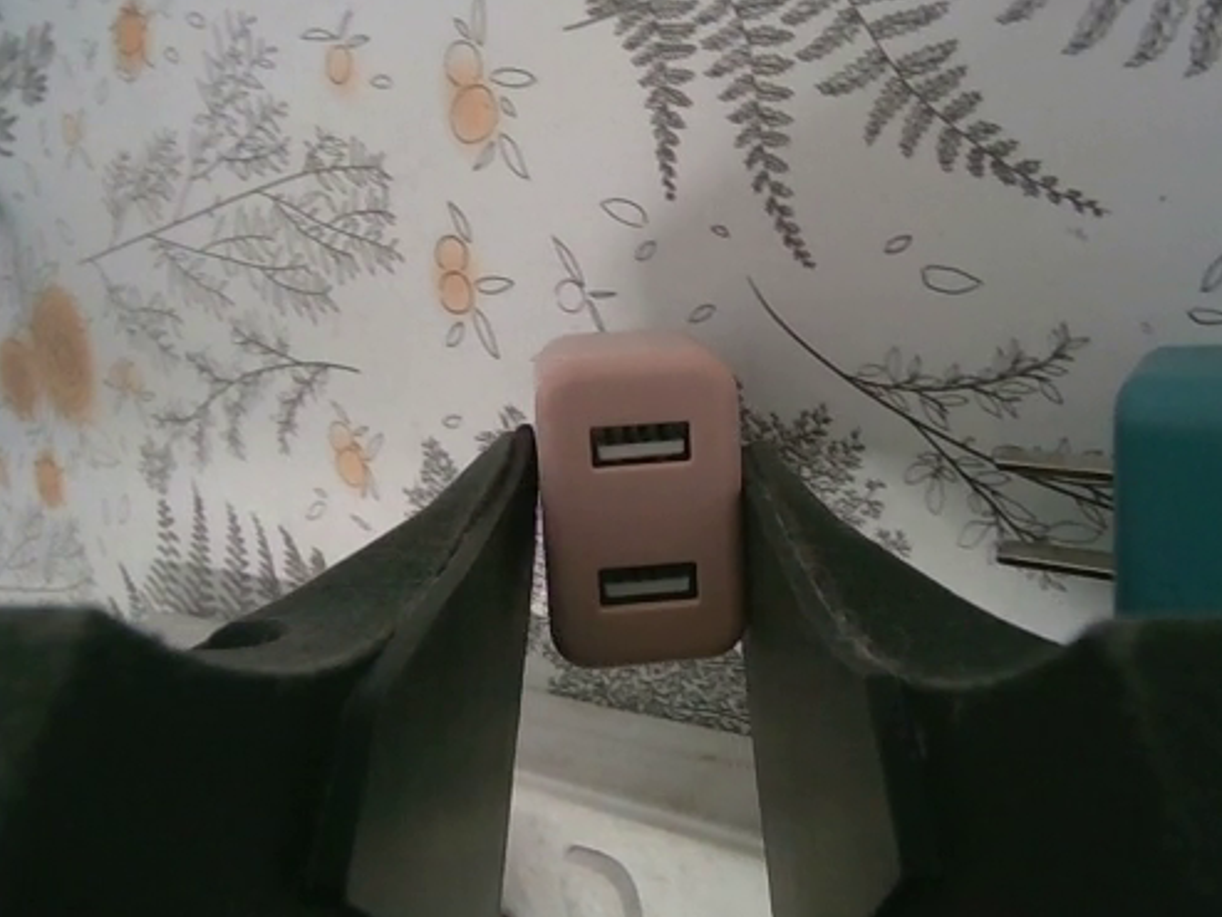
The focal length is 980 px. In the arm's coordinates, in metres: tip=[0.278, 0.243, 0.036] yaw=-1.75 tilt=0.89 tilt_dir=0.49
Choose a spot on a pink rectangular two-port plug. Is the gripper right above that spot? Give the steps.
Pink rectangular two-port plug: pixel (638, 536)
Spot straight below the gripper: (729, 423)
Gap right in the picture ≈ 0.014 m (measured parallel to the ground, though from here the point appears left of the landing spot)
Gap up in the picture ≈ -0.003 m
Picture right, in the arm's axes = (cos(yaw), sin(yaw)) = (cos(-1.75), sin(-1.75)) = (-0.178, -0.984)
Picture up, in the arm's axes = (-sin(yaw), cos(yaw)) = (0.984, -0.178)
Move = gap right × picture right + gap up × picture up = 0.014 × (-0.178, -0.984) + (-0.003) × (0.984, -0.178) = (-0.005, -0.013) m
New position = tip + move = (0.278, 0.243) + (-0.005, -0.013) = (0.273, 0.230) m
Distance to move = √((-0.005)² + (-0.013)²) = 0.014 m
Lined up (within 0.02 m)? 0.014 < 0.02, so yes
